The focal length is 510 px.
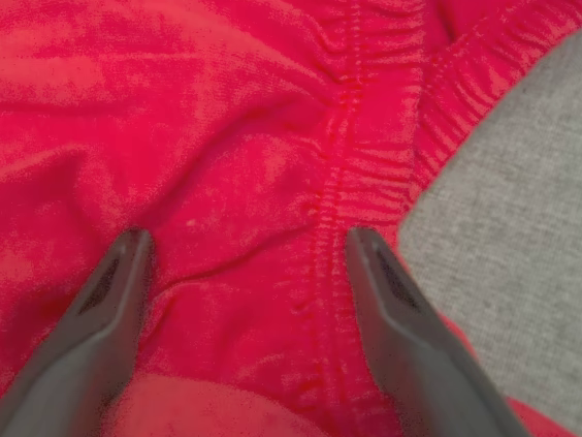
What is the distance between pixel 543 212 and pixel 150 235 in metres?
0.078

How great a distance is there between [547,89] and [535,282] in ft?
0.151

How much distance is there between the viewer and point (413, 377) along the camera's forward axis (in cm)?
7.5

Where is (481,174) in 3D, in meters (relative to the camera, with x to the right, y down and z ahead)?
(0.040, -0.009, 0.108)

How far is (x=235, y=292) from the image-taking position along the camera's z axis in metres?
0.104

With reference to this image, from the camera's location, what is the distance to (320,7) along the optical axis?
12.0 cm

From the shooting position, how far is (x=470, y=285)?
9.9 cm

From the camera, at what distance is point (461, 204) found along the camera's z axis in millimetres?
106

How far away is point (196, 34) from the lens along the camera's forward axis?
0.361ft

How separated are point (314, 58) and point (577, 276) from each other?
72 millimetres

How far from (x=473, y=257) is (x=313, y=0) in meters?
0.070

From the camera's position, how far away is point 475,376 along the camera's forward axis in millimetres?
72

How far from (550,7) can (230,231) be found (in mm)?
90

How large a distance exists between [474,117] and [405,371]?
64 mm

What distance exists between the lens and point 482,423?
66 mm

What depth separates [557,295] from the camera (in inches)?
3.78

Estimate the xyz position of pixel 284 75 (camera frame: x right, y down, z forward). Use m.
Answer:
(-0.001, -0.032, 0.115)

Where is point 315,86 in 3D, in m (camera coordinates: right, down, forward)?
(0.006, -0.030, 0.117)
